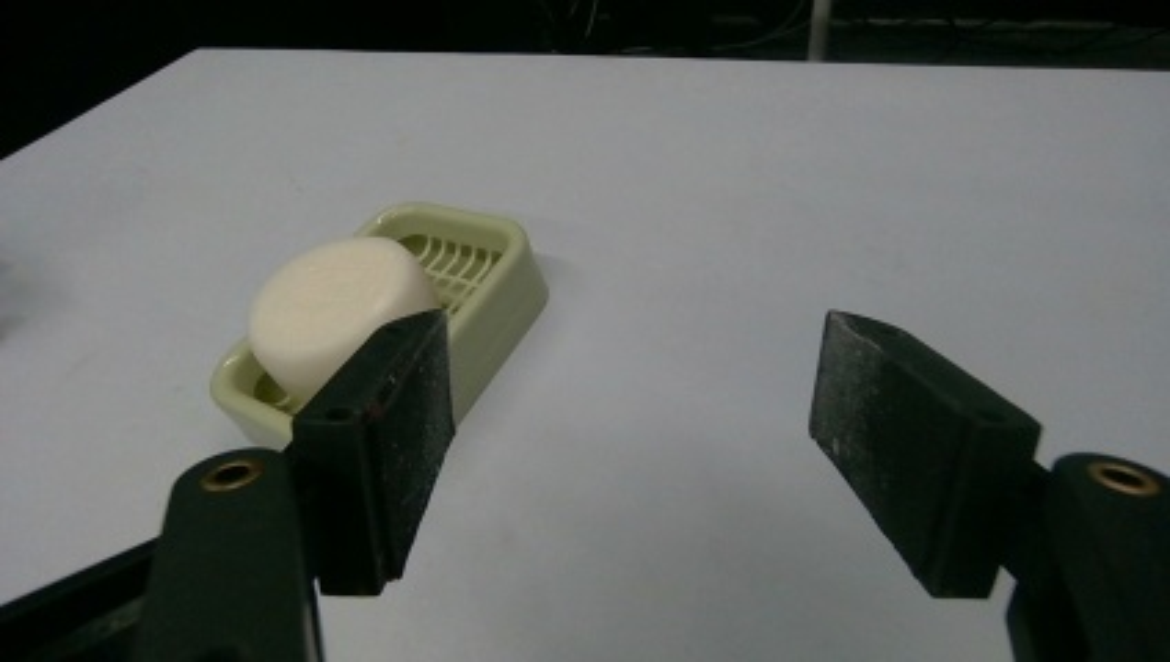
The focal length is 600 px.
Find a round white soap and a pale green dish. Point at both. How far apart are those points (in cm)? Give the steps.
Round white soap: pixel (354, 282), depth ≈ 21.1 cm
Pale green dish: pixel (470, 246), depth ≈ 26.6 cm
Gap across the image ≈ 3.7 cm
Depth gap = 26.6 − 21.1 = 5.5 cm
Straight-line distance = √(gap across the image² + depth gap²) = √(3.7² + 5.5²) = 6.6 cm
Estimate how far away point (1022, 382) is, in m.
0.20
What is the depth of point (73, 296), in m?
0.34
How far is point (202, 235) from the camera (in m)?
0.35
